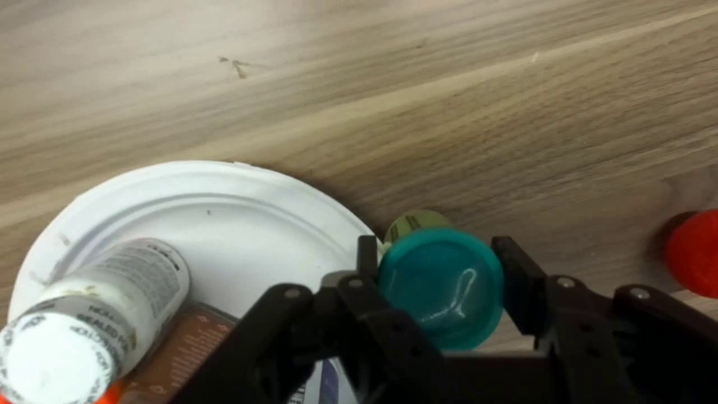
delta depth the spot at (136, 263) vs the spot at (639, 301)? -> 6.0 cm
Tell me the distance from the camera to the spot at (58, 189). -> 21.2 cm
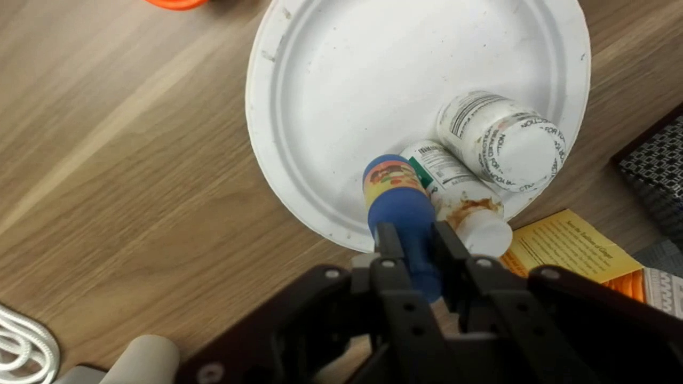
Tell me the distance from the camera to the spot at (535, 352). -> 8.1 cm
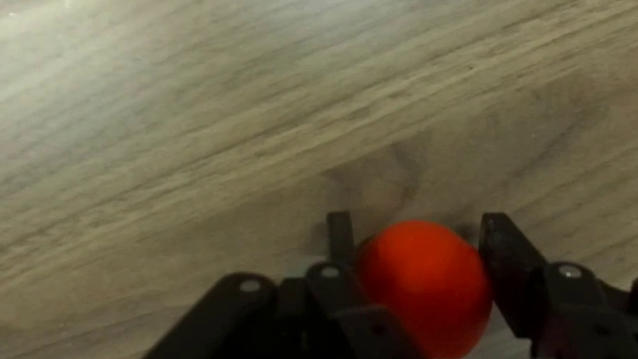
Tell me the distance from the camera to the spot at (548, 112). -> 17.8 cm
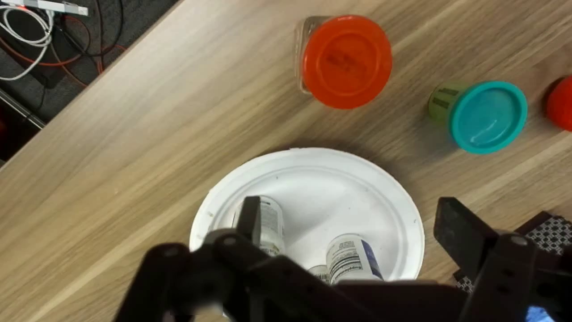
Tell me the distance from the camera to the spot at (456, 309). -> 8.6 cm
